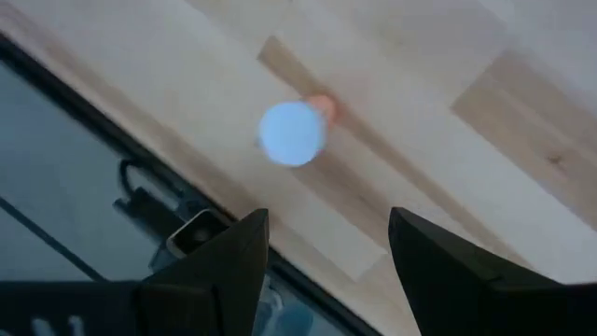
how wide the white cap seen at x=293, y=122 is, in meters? Something like 0.027 meters.
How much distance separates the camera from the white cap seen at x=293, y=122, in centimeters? It's about 11.8 centimeters away.
